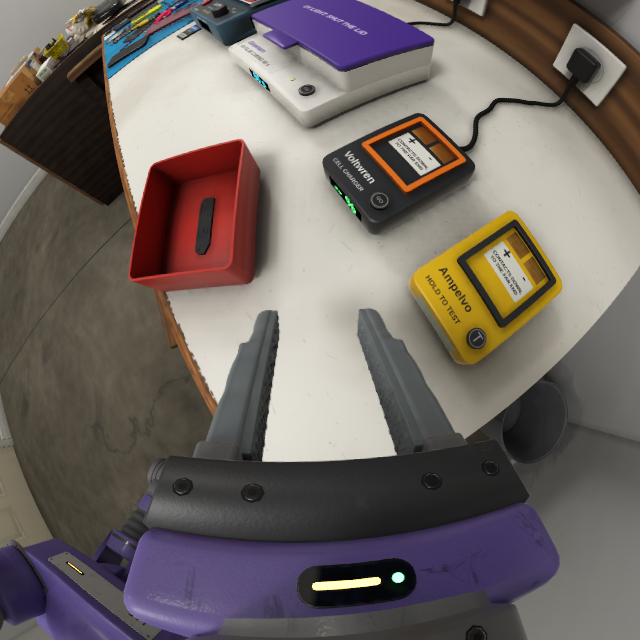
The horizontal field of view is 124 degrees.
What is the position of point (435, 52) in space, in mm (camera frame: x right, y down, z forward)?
(162, -376, 271)

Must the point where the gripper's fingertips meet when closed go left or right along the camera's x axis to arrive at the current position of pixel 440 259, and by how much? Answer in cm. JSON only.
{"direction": "right", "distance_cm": 9.3}

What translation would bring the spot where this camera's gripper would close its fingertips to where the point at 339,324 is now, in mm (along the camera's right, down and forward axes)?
(17, 2, 76)

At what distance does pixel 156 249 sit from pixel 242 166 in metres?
0.124

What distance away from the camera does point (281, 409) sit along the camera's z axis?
0.242 metres

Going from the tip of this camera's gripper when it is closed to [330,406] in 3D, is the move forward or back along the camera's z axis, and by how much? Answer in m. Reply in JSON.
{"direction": "forward", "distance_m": 0.069}

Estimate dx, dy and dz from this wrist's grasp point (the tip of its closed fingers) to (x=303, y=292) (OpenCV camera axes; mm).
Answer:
(-13, -25, 84)

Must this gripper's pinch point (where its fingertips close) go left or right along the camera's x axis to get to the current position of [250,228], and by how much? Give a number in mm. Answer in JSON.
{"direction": "left", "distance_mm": 61}

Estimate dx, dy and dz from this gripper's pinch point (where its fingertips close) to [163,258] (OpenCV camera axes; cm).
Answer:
(-16.3, -6.6, 10.8)

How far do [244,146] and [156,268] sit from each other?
149 mm

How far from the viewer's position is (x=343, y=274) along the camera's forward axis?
0.818 ft

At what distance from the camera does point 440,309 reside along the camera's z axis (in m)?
0.205

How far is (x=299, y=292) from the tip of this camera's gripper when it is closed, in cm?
9.0

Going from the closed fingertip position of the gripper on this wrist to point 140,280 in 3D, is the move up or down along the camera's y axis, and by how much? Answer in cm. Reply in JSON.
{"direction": "up", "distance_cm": 3.6}

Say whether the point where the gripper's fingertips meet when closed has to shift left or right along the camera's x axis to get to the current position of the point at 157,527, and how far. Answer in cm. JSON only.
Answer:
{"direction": "left", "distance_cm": 3.0}

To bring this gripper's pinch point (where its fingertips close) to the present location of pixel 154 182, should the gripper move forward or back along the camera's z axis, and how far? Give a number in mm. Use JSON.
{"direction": "forward", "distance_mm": 84}

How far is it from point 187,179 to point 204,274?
14.4 centimetres

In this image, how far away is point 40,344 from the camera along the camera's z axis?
1.247 meters

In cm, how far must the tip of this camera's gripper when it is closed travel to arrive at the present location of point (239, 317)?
11.4

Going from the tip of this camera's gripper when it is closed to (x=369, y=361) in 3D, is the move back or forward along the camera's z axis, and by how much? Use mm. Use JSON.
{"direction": "back", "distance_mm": 33}
